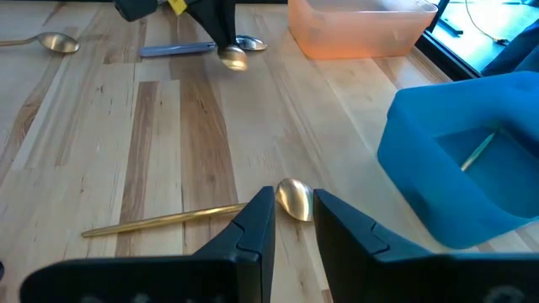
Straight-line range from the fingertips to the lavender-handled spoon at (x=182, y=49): 313 mm.
